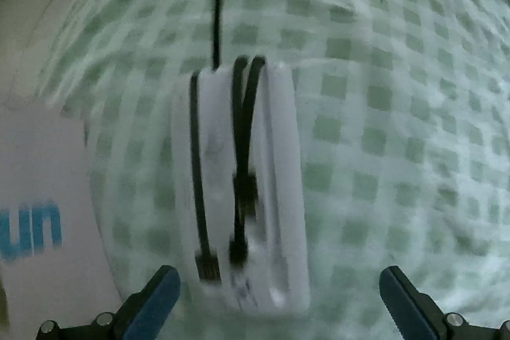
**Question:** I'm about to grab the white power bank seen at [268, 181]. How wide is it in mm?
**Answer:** 63

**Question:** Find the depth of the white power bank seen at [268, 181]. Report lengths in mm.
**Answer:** 115

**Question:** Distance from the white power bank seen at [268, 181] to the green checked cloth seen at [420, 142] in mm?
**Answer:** 87

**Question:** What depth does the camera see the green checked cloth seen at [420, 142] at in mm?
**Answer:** 115

